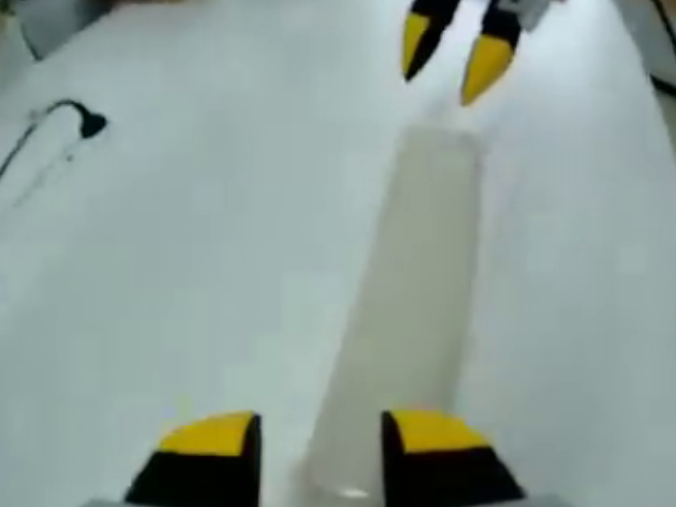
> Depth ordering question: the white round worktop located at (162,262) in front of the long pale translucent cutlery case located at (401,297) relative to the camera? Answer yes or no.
No.
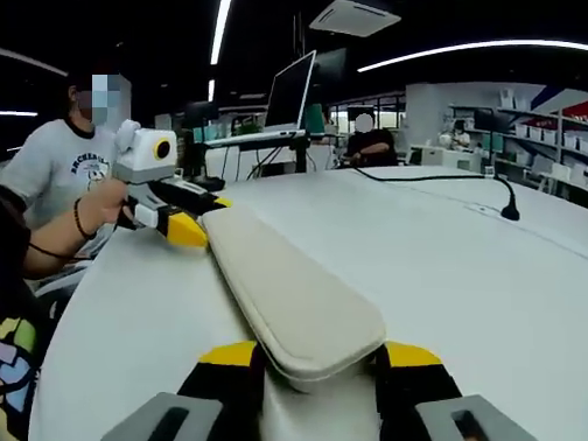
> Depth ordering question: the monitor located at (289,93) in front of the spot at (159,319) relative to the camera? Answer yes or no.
No.
